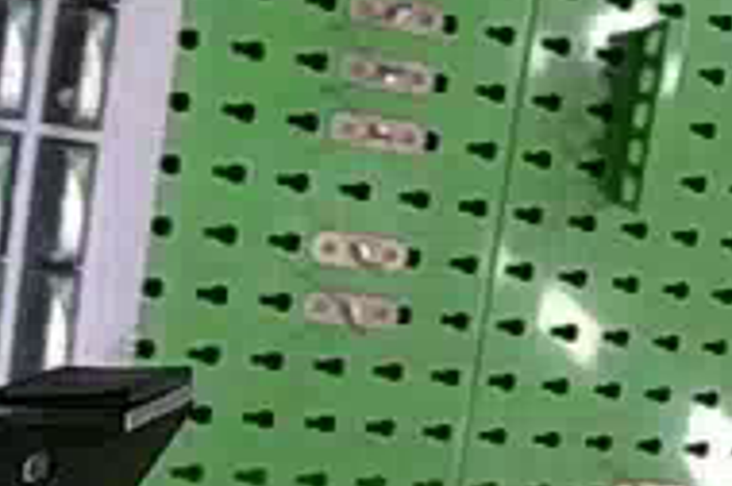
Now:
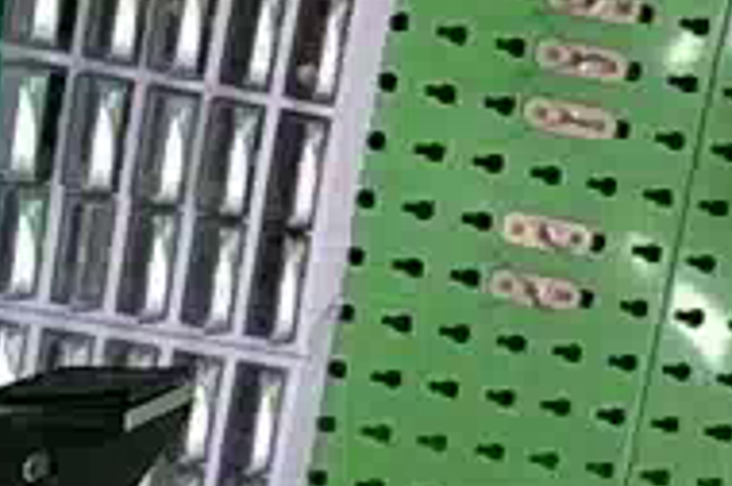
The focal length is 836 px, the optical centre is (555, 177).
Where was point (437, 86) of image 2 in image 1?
[235, 105]
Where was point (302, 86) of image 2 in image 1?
[63, 111]
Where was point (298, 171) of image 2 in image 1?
[62, 203]
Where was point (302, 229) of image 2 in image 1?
[71, 265]
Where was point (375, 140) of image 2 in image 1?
[169, 164]
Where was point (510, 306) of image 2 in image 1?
[325, 328]
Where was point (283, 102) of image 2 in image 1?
[42, 128]
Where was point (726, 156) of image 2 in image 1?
[538, 163]
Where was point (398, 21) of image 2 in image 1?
[187, 37]
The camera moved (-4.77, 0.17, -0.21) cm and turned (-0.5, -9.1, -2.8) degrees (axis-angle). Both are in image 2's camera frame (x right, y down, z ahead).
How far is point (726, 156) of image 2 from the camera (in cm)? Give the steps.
Match in image 1: (538, 163)
Lens distortion: small
With the camera's turn undone = (538, 163) rotated by (0.5, 9.1, 2.8) degrees = (672, 158)
Shift in x = 672 - 726 = -54 px
Pixels from centre = 672 - 555 = 117 px
Depth = (focal length × move right - pixels from centre × move ahead) / shift = (836 × (-4.77) - 117 × (-0.21)) / (-54) = (-3987.72 - (-24.57)) / (-54) = -3963.15 / (-54) = 73.4 cm
